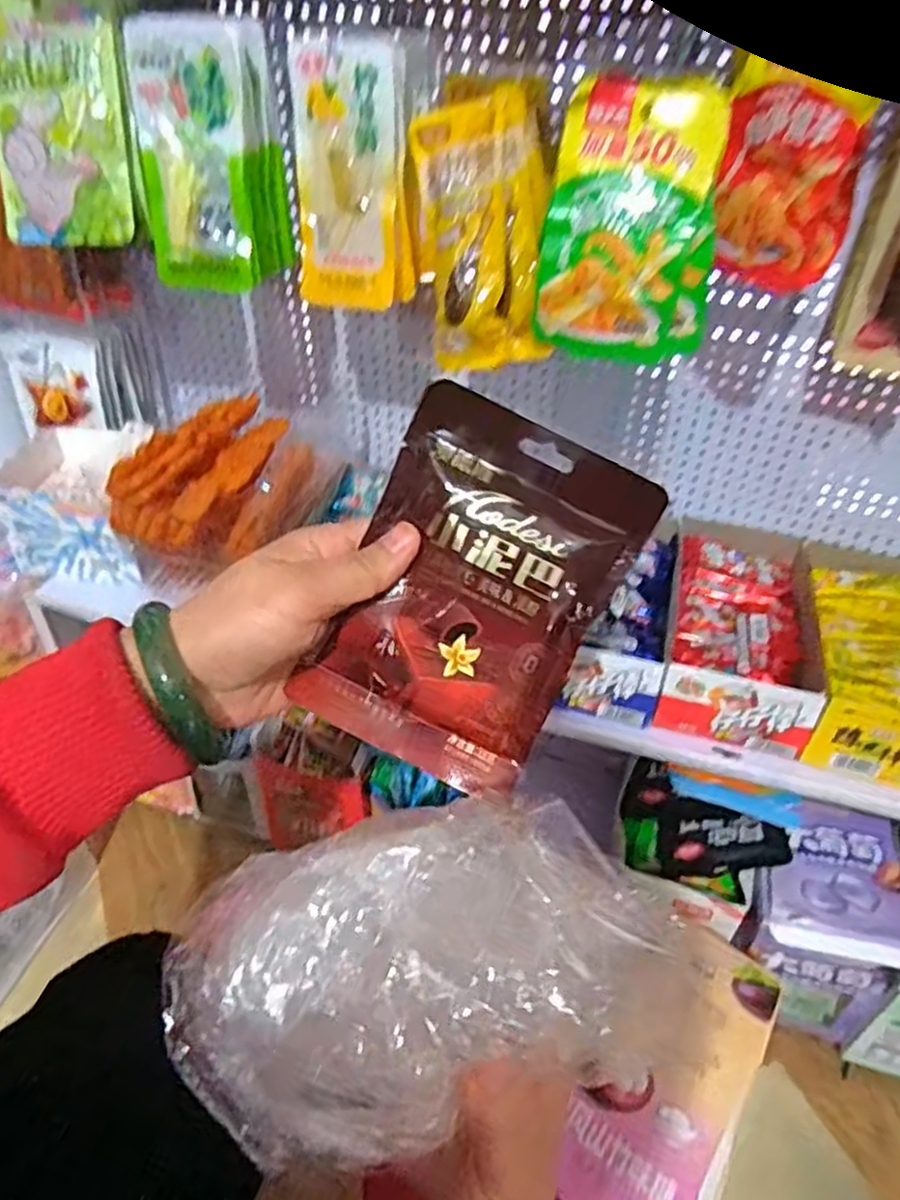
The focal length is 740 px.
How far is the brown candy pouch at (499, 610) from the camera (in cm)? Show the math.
Edges: (550, 429), (385, 754)
True span ≈ 16.0 cm
Apparent span = √((550 - 385)² + (754 - 429)²) = 364 px
Distance from the camera = focal length × true span / apparent span = 740 × 16.0 / 364 = 32.5 cm
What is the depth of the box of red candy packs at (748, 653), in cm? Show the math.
Edges: (733, 526), (733, 747)
True span ≈ 21.0 cm
Apparent span = 747 - 526 = 221 px
Distance from the camera = focal length × true span / apparent span = 740 × 21.0 / 221 = 70.3 cm
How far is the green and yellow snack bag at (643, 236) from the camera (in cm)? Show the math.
Edges: (645, 78), (610, 360)
True span ≈ 19.3 cm
Apparent span = √((645 - 610)² + (360 - 78)²) = 284 px
Distance from the camera = focal length × true span / apparent span = 740 × 19.3 / 284 = 50.3 cm
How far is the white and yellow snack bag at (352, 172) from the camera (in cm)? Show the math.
Edges: (345, 34), (354, 311)
True span ≈ 21.9 cm
Apparent span = √((354 - 345)² + (311 - 34)²) = 277 px
Distance from the camera = focal length × true span / apparent span = 740 × 21.9 / 277 = 58.5 cm
